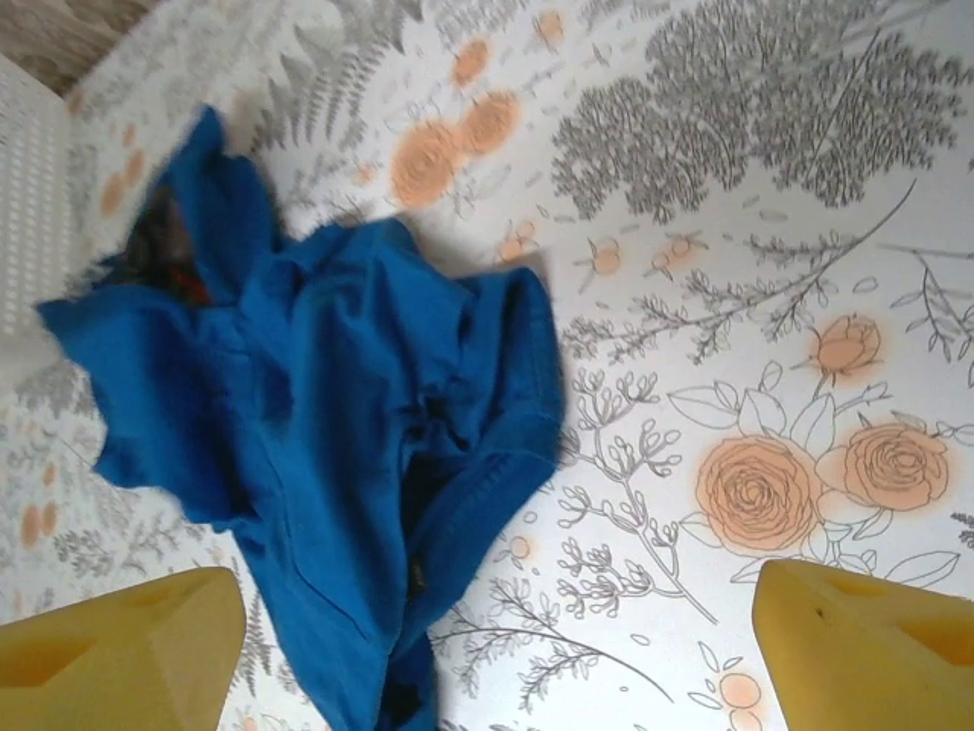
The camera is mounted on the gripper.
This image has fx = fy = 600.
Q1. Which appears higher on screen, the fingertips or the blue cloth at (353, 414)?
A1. The blue cloth at (353, 414).

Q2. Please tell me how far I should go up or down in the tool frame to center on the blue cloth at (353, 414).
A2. Down: 5.7 centimeters.

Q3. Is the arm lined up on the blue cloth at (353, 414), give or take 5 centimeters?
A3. No.

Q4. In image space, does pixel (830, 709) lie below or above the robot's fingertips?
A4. Below.

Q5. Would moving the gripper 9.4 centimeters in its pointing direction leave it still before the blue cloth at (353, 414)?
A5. Yes.

